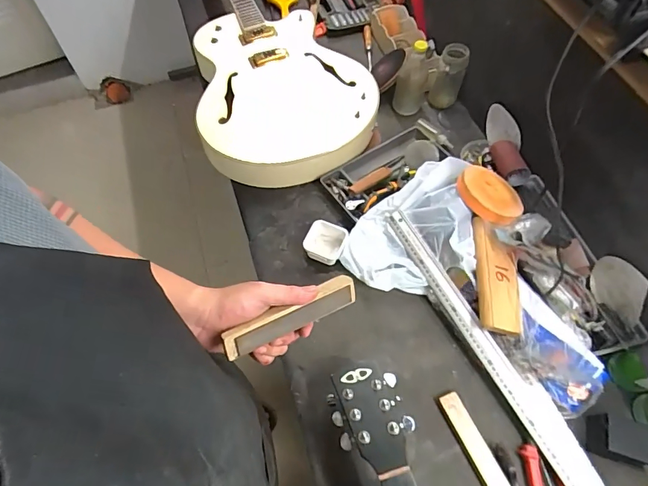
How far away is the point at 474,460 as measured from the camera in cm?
65.3

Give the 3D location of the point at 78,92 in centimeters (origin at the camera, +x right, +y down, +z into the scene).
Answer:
(-138.3, -84.8, 220.4)

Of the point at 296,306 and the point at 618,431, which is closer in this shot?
the point at 296,306

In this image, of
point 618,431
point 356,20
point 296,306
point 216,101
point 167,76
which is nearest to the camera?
point 296,306

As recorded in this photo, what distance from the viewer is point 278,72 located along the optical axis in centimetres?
96.5

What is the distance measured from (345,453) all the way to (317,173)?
21.20 inches

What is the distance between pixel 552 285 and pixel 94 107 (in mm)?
2444

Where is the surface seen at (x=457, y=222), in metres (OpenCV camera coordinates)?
(0.228, -0.035, 0.728)

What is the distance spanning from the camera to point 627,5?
459 mm

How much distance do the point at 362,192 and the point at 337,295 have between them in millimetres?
393

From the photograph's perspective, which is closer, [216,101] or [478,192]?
[478,192]

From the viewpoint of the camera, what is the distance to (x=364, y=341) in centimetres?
74.3

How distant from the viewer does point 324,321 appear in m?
0.76

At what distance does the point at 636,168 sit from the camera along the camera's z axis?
65.9 cm

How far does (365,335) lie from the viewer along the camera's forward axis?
748 mm

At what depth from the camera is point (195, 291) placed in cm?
46.0

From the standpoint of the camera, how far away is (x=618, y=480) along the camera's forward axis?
650 mm

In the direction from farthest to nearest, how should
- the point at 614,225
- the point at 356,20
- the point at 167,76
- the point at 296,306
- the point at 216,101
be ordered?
the point at 167,76 > the point at 356,20 > the point at 216,101 > the point at 614,225 > the point at 296,306

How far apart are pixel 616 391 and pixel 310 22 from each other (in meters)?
0.98

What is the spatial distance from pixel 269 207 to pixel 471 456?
58.9 cm

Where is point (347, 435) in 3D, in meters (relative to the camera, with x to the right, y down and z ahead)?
(0.033, 0.280, 0.603)

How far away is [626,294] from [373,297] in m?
0.40

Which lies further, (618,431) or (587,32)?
(618,431)
